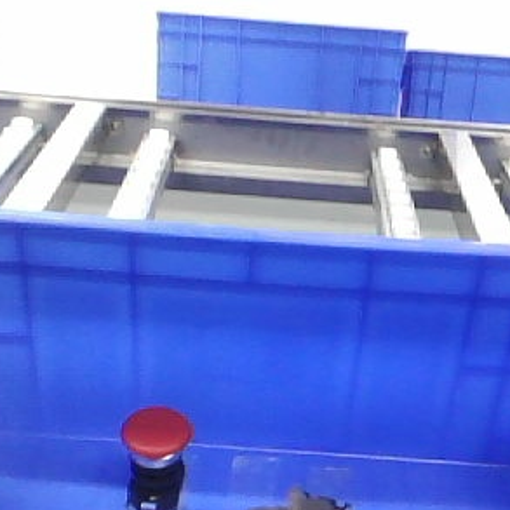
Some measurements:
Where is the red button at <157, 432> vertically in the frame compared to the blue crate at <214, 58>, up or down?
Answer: down
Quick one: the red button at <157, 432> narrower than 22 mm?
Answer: nope
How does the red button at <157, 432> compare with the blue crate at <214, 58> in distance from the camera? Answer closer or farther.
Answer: closer
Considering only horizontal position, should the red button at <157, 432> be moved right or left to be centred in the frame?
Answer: right
